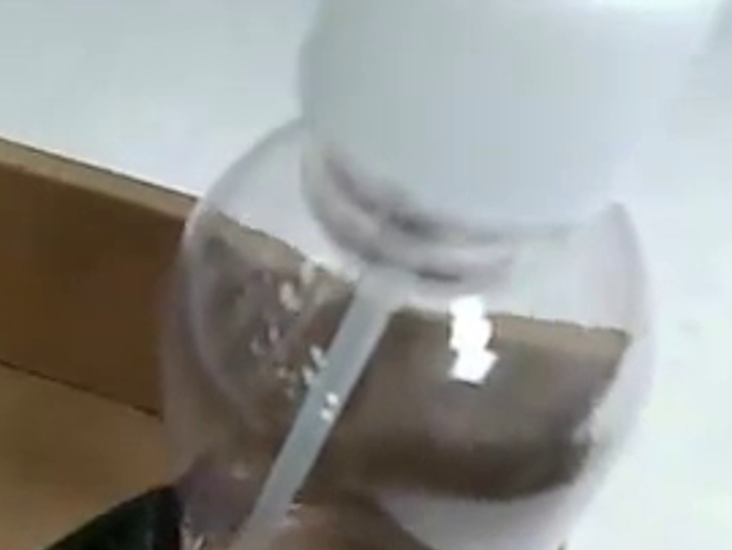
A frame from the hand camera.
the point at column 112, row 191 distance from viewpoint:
15.6 cm
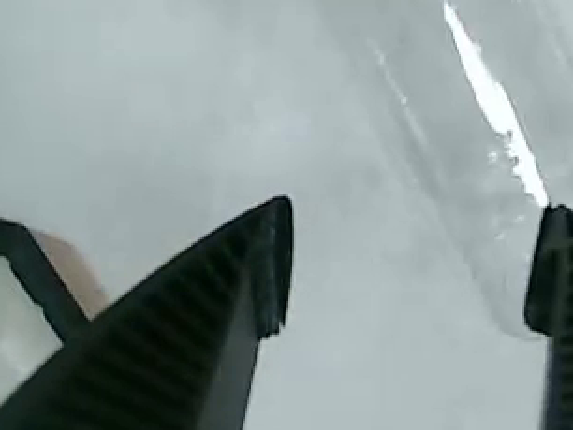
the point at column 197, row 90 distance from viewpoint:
18.1 cm
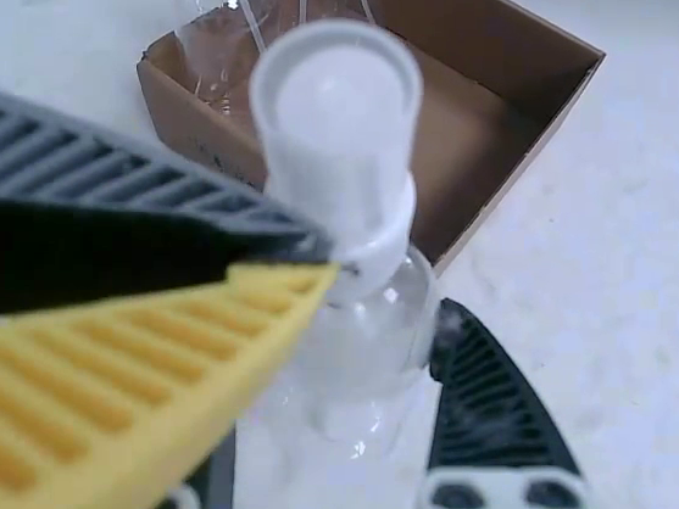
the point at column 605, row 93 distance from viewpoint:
34.3 cm
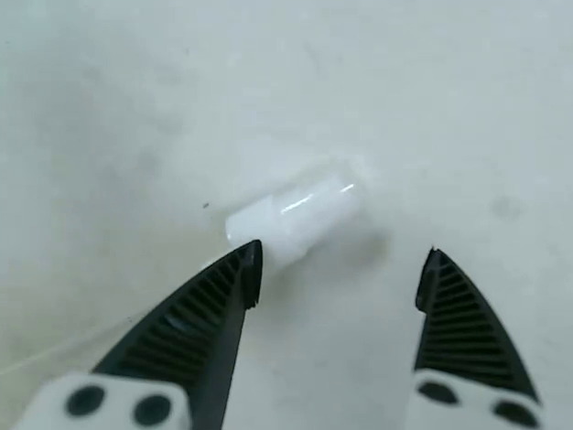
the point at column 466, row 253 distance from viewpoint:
14.0 cm
